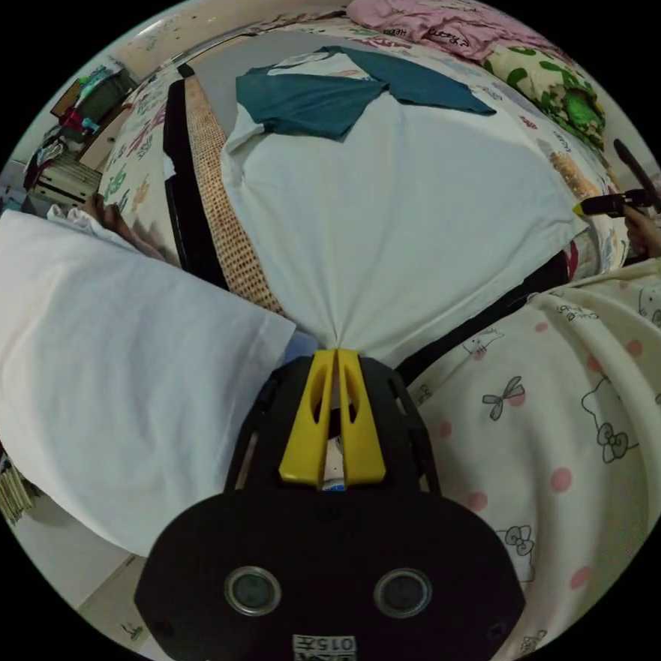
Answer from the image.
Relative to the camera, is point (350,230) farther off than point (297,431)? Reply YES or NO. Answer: YES
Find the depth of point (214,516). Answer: 3.8cm
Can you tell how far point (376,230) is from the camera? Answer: 18.6cm
